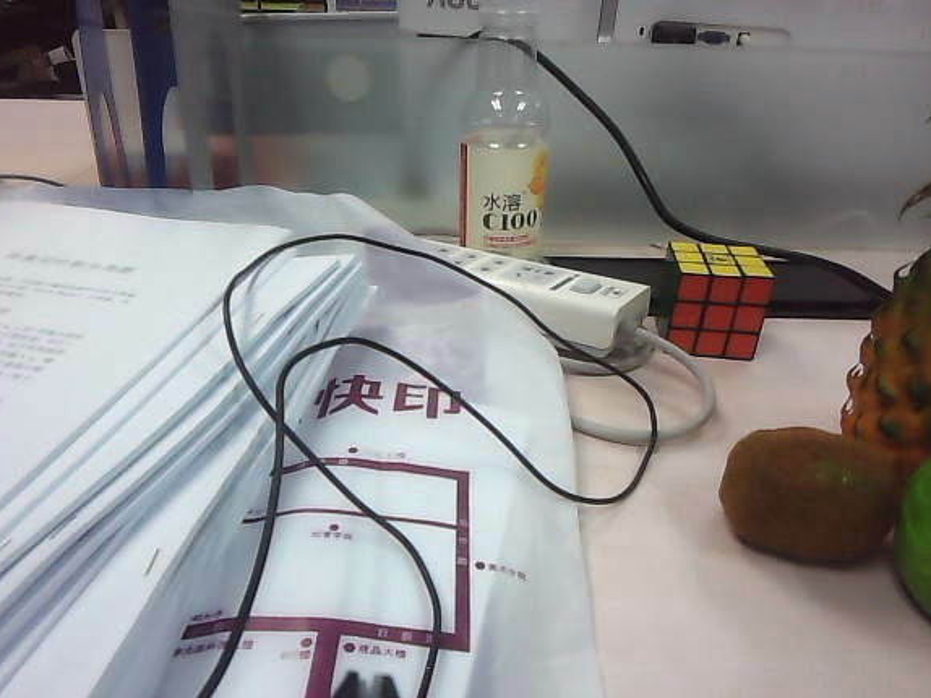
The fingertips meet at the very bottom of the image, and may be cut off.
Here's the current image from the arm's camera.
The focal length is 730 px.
**Give the lateral move that would center the gripper on the coloured cube.**
I'd say 17.9 cm to the right.

**how far sideways is the power strip from the tool tip**
Estimate: 9.5 cm to the right.

**Would the hand remain short of the power strip following a 10 cm forward move along its axis?**
yep

